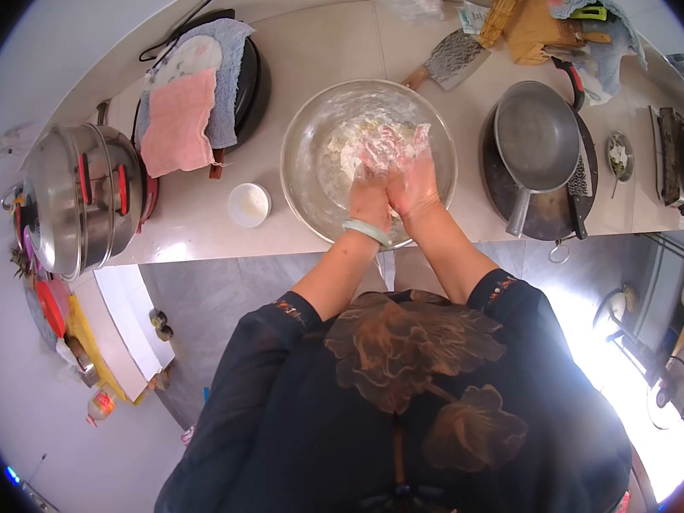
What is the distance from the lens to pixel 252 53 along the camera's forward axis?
1.109 ft

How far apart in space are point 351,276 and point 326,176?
25.9cm

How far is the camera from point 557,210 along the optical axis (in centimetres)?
41.8

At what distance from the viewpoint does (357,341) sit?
235 millimetres

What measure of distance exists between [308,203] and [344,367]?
352mm

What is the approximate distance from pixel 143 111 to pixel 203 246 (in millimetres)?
373

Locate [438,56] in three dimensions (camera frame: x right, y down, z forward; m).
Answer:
(0.195, -0.404, 0.389)

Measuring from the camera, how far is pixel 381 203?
0.354 m

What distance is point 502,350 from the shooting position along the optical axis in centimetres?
20.4

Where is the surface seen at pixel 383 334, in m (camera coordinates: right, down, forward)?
(0.039, 0.073, 0.237)

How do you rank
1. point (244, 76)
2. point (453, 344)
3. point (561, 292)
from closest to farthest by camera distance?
point (453, 344)
point (244, 76)
point (561, 292)

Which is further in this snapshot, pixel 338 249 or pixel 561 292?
pixel 561 292

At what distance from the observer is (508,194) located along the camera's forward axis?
17.13 inches

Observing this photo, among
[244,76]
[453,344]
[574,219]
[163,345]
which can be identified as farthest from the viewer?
[163,345]

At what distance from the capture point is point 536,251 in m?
1.056

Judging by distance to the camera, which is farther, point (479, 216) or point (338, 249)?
point (479, 216)

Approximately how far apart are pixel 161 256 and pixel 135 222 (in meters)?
0.214

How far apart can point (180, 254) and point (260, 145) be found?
0.377 meters

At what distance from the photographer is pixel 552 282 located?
1.062 metres

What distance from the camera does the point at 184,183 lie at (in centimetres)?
54.0

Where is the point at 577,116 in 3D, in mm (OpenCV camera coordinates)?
(533, -312, 343)

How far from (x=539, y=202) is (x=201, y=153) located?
0.645m

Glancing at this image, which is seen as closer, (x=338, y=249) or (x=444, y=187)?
(x=338, y=249)
